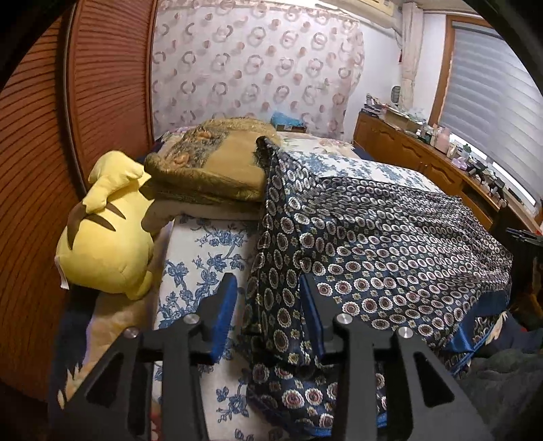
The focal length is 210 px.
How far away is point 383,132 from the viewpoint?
1.702 metres

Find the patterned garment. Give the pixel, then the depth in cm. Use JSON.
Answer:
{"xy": [390, 244], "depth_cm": 24.1}

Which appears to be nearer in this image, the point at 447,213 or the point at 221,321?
the point at 221,321

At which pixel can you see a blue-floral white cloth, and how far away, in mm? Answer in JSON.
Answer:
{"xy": [200, 265], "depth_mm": 192}

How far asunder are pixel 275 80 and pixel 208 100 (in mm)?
687

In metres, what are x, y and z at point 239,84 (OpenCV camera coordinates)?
(-0.285, -1.357, 1.665)

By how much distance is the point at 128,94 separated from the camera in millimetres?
653

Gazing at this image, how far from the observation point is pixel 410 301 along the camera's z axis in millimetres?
173

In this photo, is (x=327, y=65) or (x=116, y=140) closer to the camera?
(x=116, y=140)

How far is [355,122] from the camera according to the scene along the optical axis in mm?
2107

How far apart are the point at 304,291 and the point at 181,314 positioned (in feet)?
0.368

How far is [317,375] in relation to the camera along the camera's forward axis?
0.120 metres

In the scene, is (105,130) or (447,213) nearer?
(447,213)

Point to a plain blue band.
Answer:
(482, 305)

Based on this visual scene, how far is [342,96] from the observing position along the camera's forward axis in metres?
1.839

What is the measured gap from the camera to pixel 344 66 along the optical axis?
161.4cm

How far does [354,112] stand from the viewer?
79.65 inches

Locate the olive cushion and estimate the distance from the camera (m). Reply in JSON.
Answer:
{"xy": [210, 163], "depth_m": 0.241}

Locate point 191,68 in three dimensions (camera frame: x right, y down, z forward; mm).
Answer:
(-729, -1479, 1444)

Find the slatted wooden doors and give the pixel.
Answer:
(37,142)

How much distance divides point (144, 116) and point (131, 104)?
0.193 m

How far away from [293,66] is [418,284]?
7.129 feet
